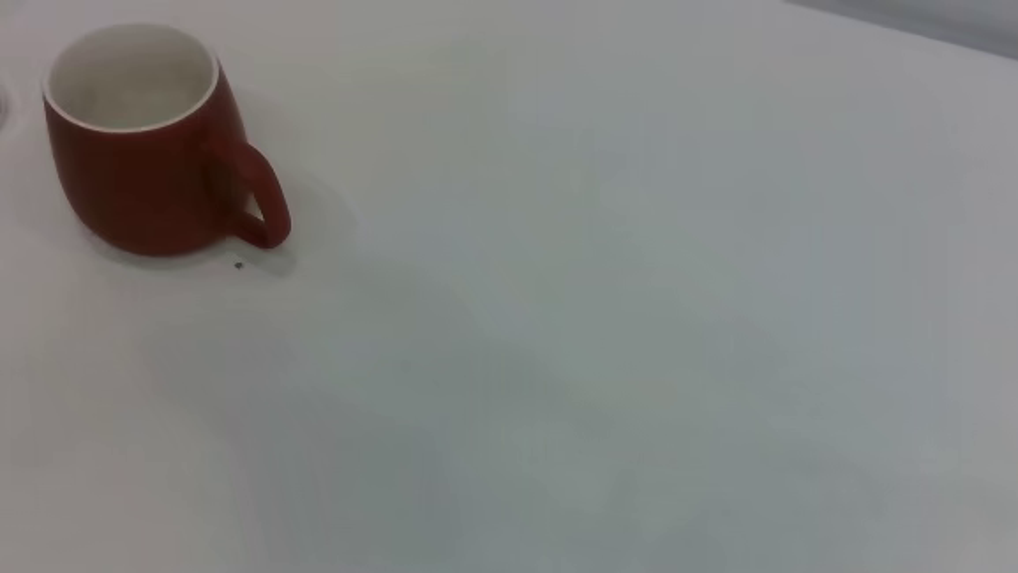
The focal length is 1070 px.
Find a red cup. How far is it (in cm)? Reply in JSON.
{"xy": [159, 166], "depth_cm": 51.3}
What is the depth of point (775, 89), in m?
0.678
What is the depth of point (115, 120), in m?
0.549
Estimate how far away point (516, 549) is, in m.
0.502
